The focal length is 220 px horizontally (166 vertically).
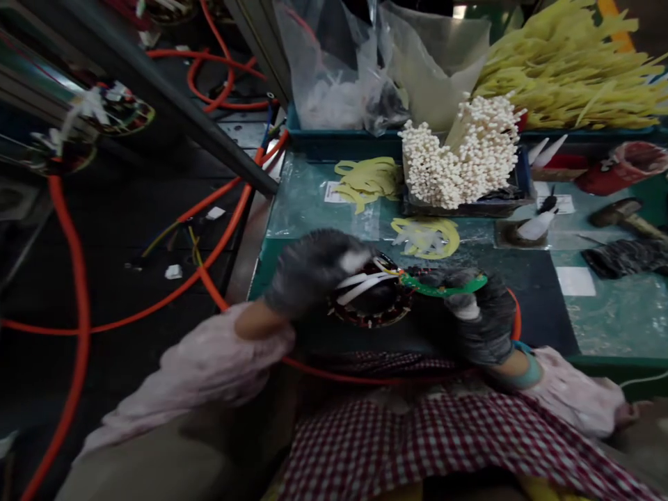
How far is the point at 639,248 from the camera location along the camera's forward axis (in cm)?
25.3

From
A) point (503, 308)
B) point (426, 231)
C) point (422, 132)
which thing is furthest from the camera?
point (426, 231)

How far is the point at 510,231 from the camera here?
32.5 cm

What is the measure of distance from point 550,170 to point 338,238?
1.398 ft

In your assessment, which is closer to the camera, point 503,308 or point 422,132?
point 503,308

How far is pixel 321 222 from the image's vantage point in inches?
16.27

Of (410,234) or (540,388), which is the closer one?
(540,388)

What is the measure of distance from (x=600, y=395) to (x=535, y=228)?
27.3 cm

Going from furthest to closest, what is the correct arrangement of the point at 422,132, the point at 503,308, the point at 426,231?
1. the point at 426,231
2. the point at 422,132
3. the point at 503,308

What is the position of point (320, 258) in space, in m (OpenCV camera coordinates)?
(-0.011, 0.009, 0.204)

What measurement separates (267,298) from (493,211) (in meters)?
0.378

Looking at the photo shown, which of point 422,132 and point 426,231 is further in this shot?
point 426,231

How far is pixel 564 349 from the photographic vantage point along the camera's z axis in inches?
10.28

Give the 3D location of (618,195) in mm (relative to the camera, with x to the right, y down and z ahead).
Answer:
(518, -134, 312)

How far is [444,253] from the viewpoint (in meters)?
0.342

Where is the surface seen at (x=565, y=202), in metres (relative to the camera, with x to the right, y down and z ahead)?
(0.414, -0.115, 0.323)

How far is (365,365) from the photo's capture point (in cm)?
37.7

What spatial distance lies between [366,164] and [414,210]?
0.163m

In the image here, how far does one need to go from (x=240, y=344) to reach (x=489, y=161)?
0.389 meters

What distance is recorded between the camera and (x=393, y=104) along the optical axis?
30.3cm

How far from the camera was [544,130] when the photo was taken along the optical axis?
11.08 inches

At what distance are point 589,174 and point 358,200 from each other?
411 millimetres

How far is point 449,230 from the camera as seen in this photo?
349mm
